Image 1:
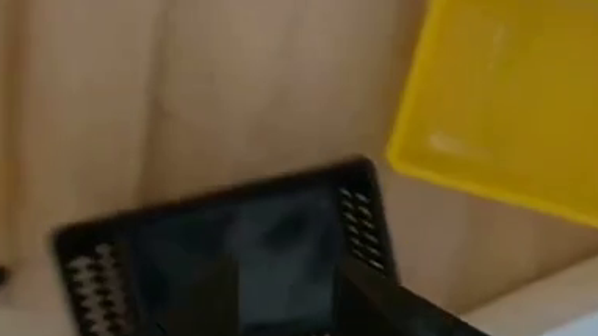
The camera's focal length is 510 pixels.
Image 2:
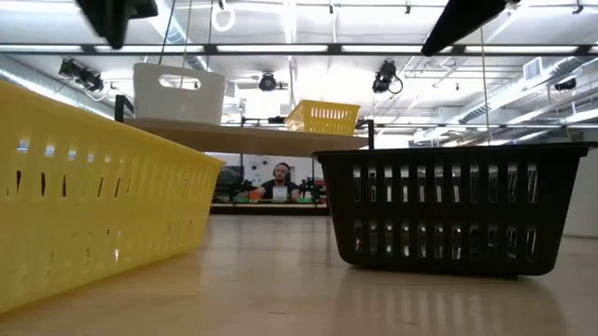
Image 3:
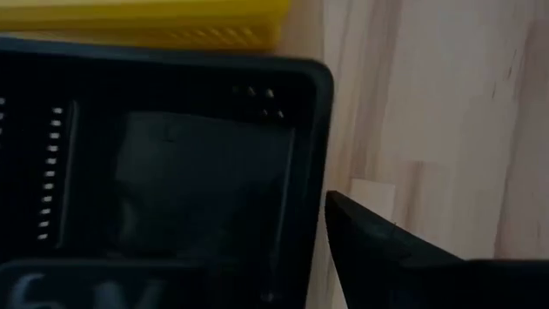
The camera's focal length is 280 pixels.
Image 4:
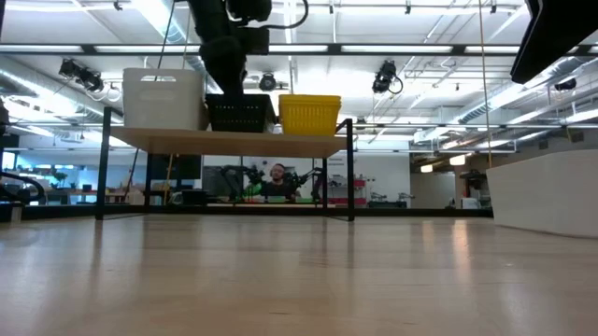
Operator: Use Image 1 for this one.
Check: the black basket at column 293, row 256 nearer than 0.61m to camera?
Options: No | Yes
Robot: Yes
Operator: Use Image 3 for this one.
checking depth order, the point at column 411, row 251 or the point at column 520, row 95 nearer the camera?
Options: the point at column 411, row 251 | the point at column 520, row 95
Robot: the point at column 411, row 251
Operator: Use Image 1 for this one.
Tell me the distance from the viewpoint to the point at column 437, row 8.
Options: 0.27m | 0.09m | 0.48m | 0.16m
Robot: 0.27m
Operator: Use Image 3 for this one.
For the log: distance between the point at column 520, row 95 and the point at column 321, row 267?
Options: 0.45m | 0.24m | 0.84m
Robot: 0.24m
